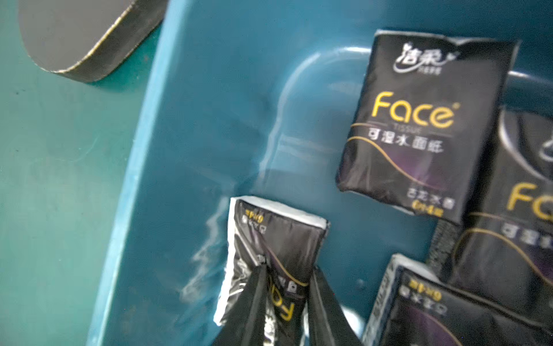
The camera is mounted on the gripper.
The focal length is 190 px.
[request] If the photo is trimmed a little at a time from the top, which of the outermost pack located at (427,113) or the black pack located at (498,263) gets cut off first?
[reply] The outermost pack
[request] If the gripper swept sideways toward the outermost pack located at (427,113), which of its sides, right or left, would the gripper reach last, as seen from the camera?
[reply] Right
